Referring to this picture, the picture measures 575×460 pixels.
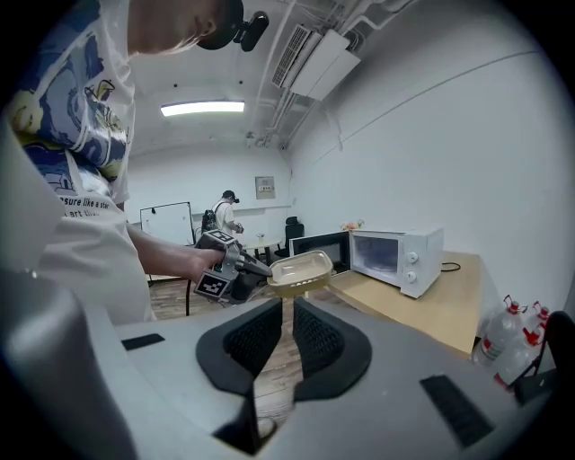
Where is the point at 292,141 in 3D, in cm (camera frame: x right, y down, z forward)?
(9.0, -203.5, 284.5)

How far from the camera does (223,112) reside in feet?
5.95

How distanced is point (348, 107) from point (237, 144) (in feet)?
7.92

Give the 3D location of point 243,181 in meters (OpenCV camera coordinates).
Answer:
(-0.987, -1.061, 2.838)

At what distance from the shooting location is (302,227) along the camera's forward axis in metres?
2.98

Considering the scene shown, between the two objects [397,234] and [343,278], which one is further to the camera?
[343,278]

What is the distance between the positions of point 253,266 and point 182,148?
11.496 feet

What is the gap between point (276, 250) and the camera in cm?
312.0

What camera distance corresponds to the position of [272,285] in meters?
0.30

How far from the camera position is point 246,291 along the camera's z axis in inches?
10.97

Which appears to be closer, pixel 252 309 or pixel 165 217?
pixel 252 309

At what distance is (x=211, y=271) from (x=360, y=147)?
6.116ft

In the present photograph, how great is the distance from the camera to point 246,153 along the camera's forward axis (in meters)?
2.82

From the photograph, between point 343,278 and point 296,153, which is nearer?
point 343,278

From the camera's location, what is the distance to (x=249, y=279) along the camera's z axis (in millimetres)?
299

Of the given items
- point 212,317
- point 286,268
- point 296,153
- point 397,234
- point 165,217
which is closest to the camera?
point 212,317

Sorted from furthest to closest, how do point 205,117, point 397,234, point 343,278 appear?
point 205,117, point 343,278, point 397,234

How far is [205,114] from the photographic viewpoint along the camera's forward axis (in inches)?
68.10

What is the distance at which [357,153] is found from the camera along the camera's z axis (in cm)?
145.3

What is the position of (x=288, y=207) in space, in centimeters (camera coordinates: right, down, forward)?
(0.7, -50.6, 324.9)

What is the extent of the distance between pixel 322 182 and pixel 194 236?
103.82 inches

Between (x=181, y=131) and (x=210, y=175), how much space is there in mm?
1089

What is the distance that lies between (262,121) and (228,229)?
2.18m
